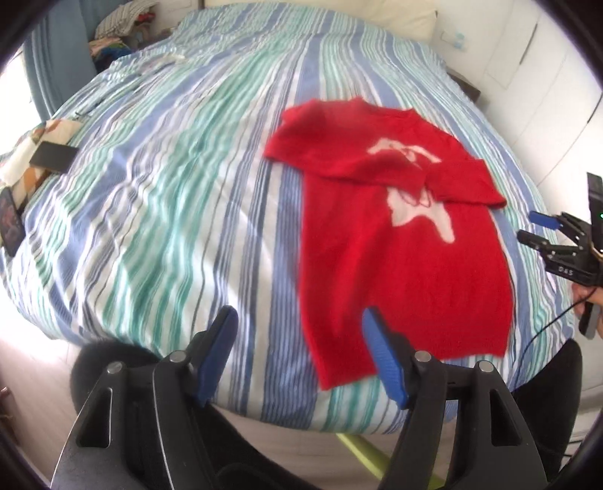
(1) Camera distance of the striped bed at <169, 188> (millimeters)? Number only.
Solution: 273
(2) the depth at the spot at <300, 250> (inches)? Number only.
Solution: 9.9
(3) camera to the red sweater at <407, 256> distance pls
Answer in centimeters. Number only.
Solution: 26.0
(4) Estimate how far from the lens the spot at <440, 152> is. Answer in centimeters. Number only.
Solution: 38.0
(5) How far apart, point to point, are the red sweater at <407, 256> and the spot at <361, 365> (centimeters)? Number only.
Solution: 13.9
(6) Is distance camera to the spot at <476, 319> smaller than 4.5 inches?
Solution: no
